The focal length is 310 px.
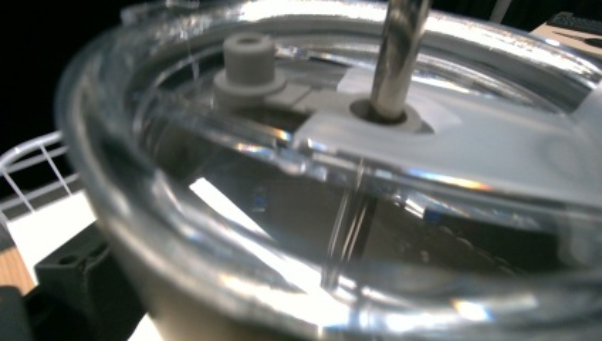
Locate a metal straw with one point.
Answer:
[396, 49]

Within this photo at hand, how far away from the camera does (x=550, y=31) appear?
1.16 meters

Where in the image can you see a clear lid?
[426, 142]
